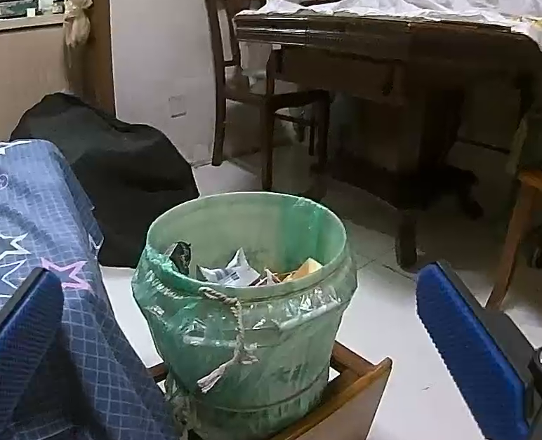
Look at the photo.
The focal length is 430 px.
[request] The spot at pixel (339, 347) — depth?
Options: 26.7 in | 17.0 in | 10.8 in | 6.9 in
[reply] 26.7 in
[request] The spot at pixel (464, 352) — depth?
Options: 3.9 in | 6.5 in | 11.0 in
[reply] 3.9 in
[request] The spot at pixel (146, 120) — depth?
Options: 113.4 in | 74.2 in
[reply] 74.2 in
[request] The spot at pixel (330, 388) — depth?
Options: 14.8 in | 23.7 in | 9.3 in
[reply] 23.7 in
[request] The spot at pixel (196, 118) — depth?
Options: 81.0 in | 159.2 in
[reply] 81.0 in
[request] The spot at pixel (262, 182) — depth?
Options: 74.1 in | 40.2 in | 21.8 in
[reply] 74.1 in
